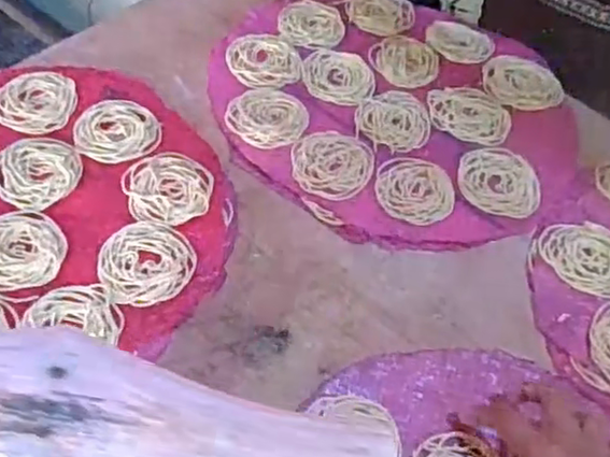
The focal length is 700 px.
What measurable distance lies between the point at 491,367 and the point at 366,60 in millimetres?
341

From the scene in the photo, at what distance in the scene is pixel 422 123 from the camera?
2.276ft

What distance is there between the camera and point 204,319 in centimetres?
54.8

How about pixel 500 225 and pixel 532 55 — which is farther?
pixel 532 55

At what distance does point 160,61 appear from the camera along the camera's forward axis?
700 millimetres

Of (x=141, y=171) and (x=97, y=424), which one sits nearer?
(x=97, y=424)

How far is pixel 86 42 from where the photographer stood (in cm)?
70.5

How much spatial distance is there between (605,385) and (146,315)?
1.172 ft

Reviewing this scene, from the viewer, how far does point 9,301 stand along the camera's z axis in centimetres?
52.6

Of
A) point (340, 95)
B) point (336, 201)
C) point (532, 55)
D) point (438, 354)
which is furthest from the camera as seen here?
point (532, 55)

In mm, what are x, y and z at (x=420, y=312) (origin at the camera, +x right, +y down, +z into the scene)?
(94, 69, 587)

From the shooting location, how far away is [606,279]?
61.3cm

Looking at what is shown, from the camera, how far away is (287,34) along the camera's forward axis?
739mm

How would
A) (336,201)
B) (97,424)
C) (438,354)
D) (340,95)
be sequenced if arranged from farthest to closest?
(340,95), (336,201), (438,354), (97,424)

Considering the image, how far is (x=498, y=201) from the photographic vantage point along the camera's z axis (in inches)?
25.89

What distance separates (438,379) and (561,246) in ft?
0.58

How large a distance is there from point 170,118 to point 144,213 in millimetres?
118

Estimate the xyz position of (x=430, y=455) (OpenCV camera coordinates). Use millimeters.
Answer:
(89, 162, 514)

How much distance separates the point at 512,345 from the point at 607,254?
0.13 meters

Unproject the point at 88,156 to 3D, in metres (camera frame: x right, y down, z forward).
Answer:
(-0.194, -0.065, 0.608)

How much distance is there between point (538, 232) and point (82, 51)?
1.575 feet

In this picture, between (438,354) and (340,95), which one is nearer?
(438,354)

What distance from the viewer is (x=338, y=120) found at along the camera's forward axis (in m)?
0.69
